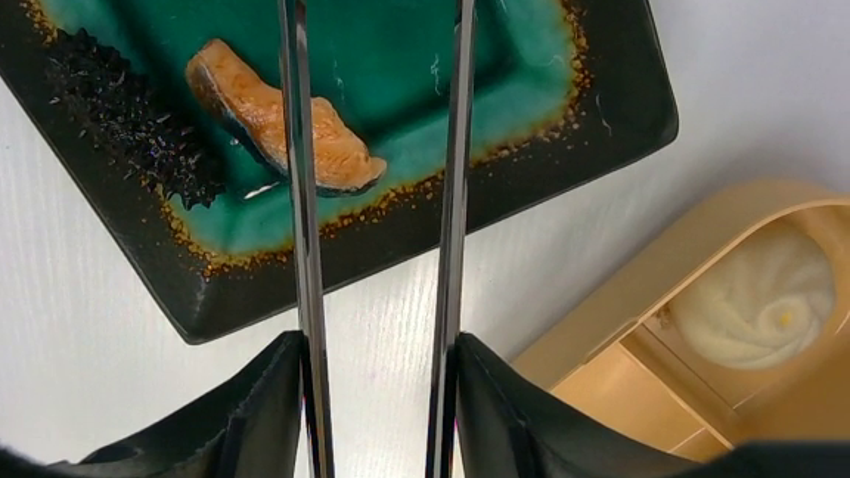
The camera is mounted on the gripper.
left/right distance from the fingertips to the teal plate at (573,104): Right 0.068 metres
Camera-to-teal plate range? 0.201 metres
